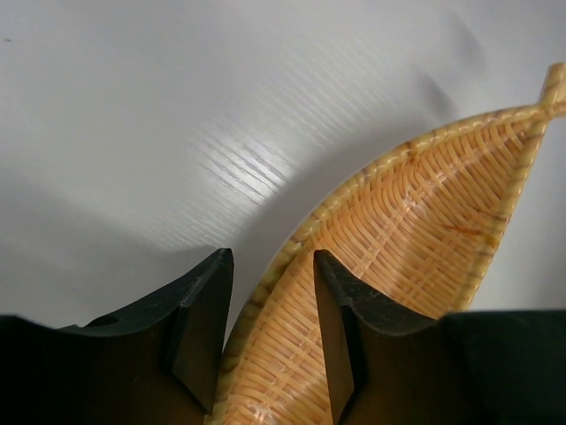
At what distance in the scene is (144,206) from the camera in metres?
0.141

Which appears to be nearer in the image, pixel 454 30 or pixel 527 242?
pixel 454 30

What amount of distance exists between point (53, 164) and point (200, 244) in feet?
0.207

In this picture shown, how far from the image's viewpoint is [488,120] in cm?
15.0

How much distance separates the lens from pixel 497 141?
160 millimetres

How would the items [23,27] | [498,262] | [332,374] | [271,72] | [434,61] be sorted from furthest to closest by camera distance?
[498,262]
[434,61]
[271,72]
[23,27]
[332,374]

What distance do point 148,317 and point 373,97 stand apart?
0.157 m

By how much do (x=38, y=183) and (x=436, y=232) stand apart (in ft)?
0.562

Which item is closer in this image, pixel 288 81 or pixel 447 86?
pixel 288 81

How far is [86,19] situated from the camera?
0.421 ft

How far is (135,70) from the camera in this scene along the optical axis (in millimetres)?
136

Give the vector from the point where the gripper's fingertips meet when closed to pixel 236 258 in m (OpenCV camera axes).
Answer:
(-0.017, 0.003, 0.009)

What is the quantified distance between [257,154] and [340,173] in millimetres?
46

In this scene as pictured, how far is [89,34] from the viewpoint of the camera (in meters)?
0.129

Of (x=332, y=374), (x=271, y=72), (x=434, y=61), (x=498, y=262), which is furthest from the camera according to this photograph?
(x=498, y=262)

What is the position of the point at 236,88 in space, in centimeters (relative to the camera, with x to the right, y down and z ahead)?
(-2.2, -5.7, 15.3)

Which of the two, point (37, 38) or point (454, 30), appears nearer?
point (37, 38)

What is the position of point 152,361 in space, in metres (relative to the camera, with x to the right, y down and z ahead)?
(-0.024, 0.026, 0.061)

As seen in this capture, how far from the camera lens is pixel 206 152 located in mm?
150

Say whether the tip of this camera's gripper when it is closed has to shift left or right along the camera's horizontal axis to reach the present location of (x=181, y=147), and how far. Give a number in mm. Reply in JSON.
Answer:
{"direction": "left", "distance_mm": 38}

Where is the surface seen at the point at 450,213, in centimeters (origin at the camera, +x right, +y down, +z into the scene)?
(8.0, -0.2, 16.7)

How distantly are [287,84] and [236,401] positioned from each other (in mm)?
141

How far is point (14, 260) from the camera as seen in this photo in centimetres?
12.4

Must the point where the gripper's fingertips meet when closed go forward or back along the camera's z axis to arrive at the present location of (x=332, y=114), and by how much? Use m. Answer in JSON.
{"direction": "forward", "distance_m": 0.025}

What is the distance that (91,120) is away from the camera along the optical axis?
13.1 centimetres

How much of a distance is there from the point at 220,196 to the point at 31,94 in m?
0.078

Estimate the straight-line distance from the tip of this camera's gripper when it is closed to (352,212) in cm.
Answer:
4.0
